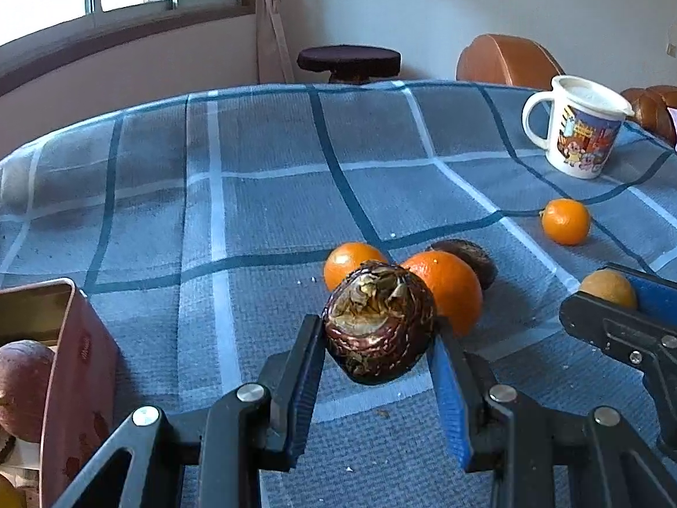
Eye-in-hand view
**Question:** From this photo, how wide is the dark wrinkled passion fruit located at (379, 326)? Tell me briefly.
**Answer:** Somewhere near 3.4 centimetres.

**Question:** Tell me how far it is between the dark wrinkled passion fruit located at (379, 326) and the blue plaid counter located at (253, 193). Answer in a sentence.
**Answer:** The distance is about 20.5 centimetres.

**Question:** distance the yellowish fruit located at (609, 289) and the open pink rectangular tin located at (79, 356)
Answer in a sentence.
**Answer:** That's roughly 22.6 centimetres.

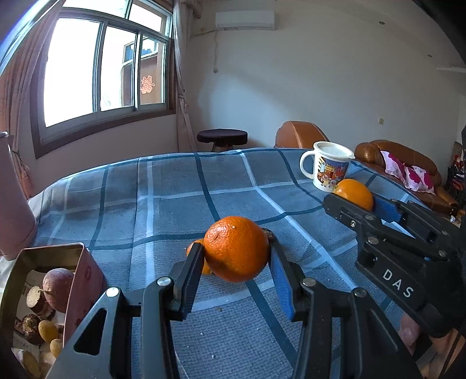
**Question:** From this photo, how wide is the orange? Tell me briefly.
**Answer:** Somewhere near 4.2 centimetres.

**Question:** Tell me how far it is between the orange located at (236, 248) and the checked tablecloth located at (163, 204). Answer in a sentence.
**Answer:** The distance is about 22.4 centimetres.

